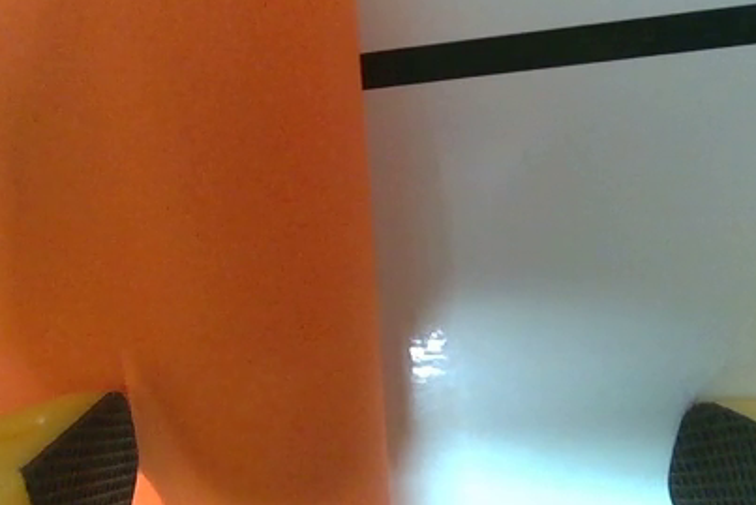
- end effector tip to the orange sheet at (87, 171) distance: 2 in
